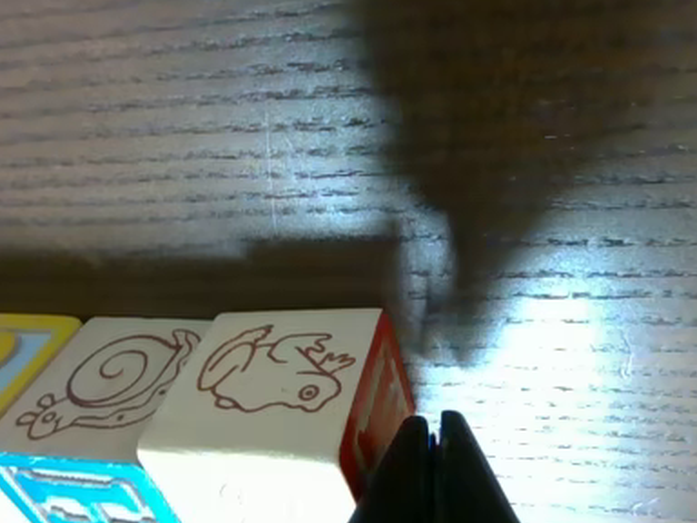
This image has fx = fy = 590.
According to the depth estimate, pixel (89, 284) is 113mm from the camera.
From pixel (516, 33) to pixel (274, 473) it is 63mm.
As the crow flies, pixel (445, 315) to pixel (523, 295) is 13mm.
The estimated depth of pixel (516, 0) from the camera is 65mm.
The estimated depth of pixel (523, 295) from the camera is 90mm.
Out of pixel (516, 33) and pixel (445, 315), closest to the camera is pixel (516, 33).
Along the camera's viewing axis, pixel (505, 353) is 98mm out.
